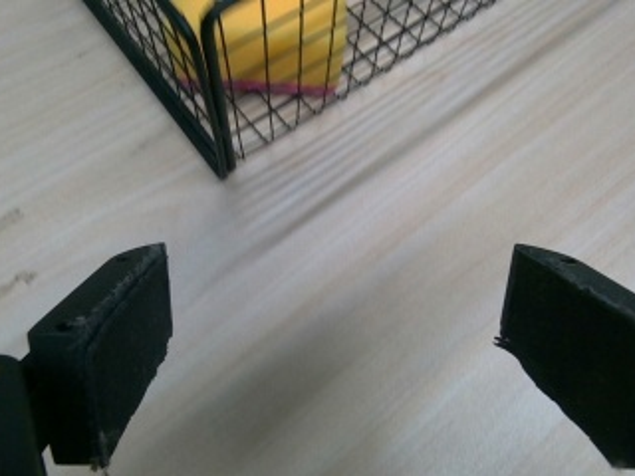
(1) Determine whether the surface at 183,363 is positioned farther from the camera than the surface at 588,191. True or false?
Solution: False
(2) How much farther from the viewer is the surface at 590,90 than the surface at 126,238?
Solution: 36 millimetres
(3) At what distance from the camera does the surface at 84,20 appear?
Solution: 198 millimetres
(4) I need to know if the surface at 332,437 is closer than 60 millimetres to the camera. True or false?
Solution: False
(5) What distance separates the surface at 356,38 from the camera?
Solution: 202 millimetres
